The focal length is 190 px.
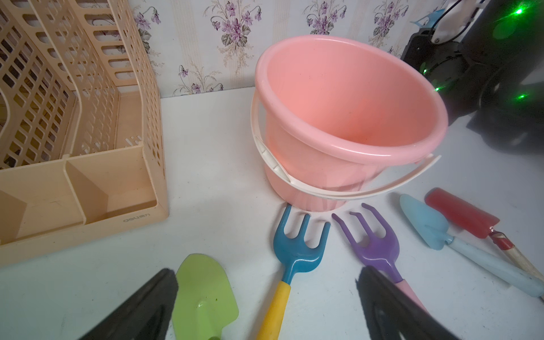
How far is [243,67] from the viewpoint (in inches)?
19.44

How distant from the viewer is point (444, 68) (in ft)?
0.87

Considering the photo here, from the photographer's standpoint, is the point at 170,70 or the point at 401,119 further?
the point at 170,70

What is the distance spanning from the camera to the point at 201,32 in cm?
41.1

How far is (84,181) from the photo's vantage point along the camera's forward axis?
245mm

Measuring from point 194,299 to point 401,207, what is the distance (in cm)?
35.1

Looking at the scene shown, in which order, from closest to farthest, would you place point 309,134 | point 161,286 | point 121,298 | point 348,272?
point 161,286 < point 309,134 < point 121,298 < point 348,272

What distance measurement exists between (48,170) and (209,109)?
0.28m

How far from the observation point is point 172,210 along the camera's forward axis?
30.0cm

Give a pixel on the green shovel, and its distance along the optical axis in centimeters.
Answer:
[203, 291], 23.8 centimeters

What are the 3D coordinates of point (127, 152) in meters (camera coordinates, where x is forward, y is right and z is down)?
(0.244, -0.181, -0.019)

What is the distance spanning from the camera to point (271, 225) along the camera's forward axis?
30.3 cm

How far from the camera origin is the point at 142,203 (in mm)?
294

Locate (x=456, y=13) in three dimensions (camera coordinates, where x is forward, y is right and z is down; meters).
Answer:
(0.255, 0.251, -0.194)

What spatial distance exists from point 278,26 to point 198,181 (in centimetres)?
38.8

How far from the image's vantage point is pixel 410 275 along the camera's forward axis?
11.21 inches

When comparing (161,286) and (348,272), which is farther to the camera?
(348,272)

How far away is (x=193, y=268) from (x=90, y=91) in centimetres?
31.0
